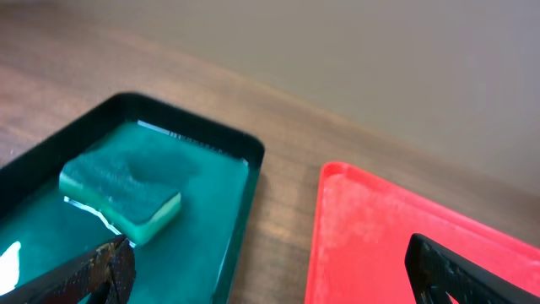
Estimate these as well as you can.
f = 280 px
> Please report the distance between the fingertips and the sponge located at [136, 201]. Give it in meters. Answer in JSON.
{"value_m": 0.172}
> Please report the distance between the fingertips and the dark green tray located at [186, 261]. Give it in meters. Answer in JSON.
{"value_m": 0.163}
